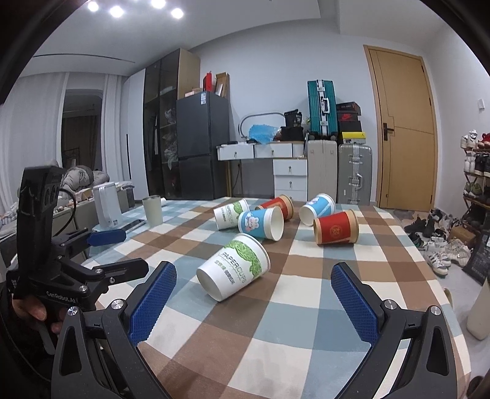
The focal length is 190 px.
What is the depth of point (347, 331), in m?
0.162
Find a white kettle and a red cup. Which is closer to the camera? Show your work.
White kettle: pixel (109, 215), depth ≈ 73.6 cm
Red cup: pixel (337, 227), depth ≈ 33.8 cm
Compare the depths: 33.8 < 73.6
Closer to the camera: red cup
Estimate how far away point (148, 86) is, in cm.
214.2
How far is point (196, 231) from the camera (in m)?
0.474
